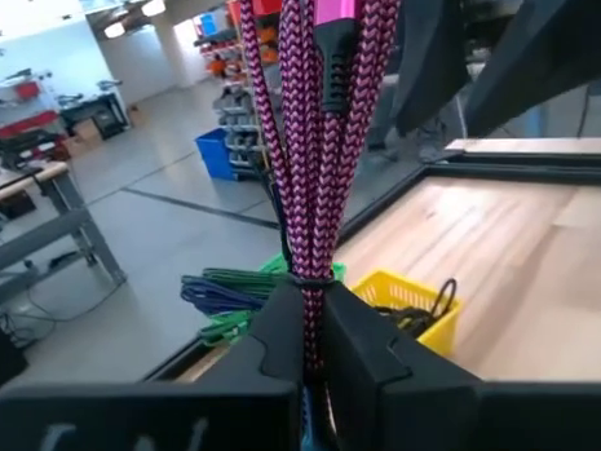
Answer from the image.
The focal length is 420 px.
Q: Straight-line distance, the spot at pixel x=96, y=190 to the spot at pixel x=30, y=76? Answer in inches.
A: Around 64.3 in
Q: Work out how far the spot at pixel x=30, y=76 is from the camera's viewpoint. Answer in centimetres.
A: Around 438.6 cm
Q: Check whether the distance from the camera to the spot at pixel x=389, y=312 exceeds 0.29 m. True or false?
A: True
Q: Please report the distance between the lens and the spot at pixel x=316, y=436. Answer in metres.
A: Around 0.096 m
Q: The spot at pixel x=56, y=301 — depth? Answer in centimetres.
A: Around 249.5 cm
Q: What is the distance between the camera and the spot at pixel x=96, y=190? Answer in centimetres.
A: Around 400.9 cm
